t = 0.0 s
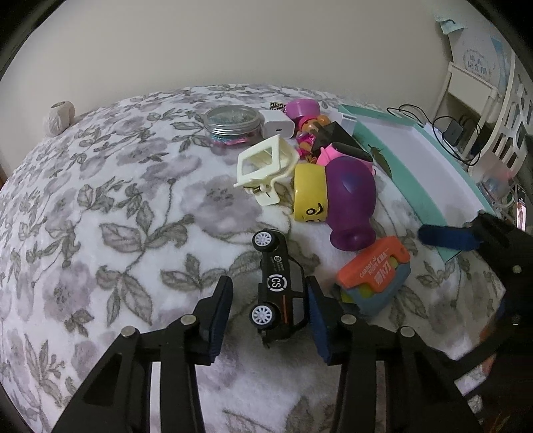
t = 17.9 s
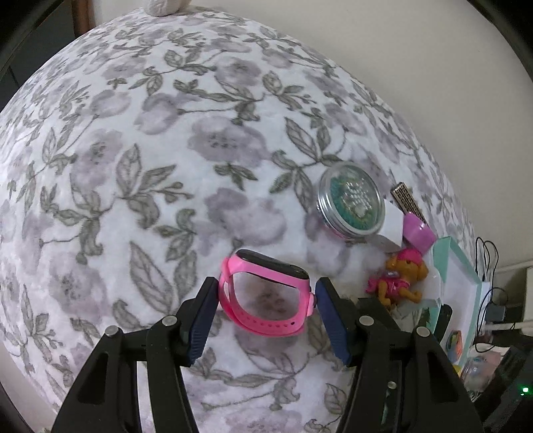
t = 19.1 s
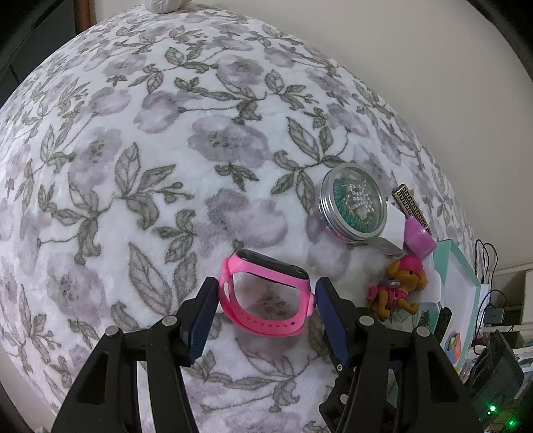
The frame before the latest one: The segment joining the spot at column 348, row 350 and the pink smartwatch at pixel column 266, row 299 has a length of ten centimetres.
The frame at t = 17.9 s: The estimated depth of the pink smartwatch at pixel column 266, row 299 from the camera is fifteen centimetres.
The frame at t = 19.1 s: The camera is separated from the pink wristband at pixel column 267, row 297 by fifteen centimetres.
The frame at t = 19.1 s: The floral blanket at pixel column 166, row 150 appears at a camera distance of fifteen centimetres.
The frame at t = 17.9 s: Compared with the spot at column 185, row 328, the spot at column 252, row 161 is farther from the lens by eleven centimetres.
